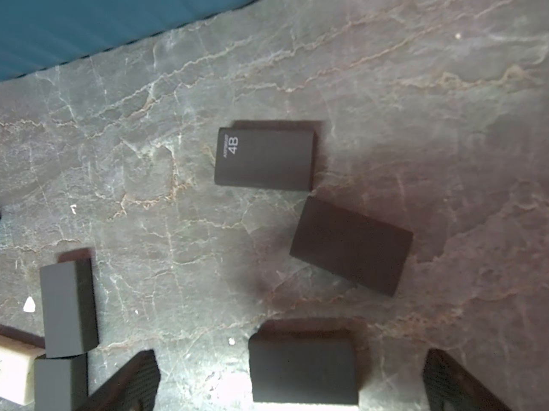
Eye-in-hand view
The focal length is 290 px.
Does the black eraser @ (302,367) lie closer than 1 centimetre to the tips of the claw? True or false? false
